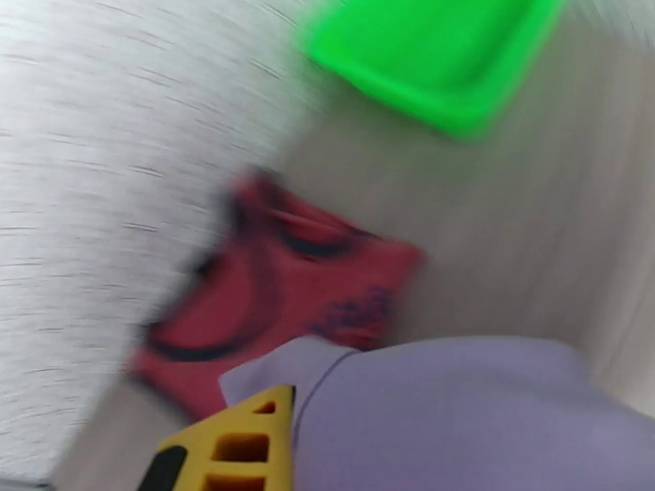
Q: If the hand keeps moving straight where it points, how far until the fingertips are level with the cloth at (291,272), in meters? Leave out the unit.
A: 0.281
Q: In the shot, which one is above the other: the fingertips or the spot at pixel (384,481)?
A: the fingertips
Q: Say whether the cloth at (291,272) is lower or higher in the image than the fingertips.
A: higher
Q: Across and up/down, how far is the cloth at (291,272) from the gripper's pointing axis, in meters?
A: right: 0.001; down: 0.159
